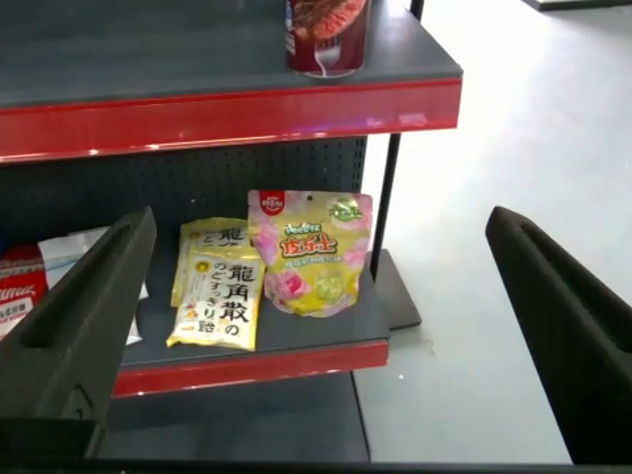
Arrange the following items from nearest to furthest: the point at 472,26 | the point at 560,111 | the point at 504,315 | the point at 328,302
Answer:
1. the point at 328,302
2. the point at 504,315
3. the point at 560,111
4. the point at 472,26

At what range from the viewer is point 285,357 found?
0.655 m

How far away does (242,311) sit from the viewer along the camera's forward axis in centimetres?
67.2

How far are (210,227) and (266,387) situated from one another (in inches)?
17.60

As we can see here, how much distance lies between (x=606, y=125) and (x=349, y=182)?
1851 mm

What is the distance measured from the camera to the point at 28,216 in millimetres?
760

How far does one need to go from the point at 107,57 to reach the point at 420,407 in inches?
44.24

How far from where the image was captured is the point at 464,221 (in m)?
1.669

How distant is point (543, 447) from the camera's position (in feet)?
3.794

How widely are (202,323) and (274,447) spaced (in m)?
0.446

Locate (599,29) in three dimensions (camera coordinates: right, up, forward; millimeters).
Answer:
(1686, 1239, 2711)

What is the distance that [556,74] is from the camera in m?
2.372

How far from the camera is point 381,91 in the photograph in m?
0.349

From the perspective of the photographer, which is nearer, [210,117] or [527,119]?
[210,117]

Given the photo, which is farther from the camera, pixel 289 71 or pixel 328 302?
pixel 328 302

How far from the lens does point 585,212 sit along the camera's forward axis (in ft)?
5.694

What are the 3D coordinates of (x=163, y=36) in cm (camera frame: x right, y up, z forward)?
(-14.9, 19.8, 41.8)

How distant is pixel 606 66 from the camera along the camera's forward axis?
8.020 feet

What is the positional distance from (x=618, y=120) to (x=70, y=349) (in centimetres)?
258.9

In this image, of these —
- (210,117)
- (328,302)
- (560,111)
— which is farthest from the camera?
(560,111)

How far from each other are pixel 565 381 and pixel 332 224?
0.514 metres

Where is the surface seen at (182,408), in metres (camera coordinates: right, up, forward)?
(-0.307, -0.397, 0.982)
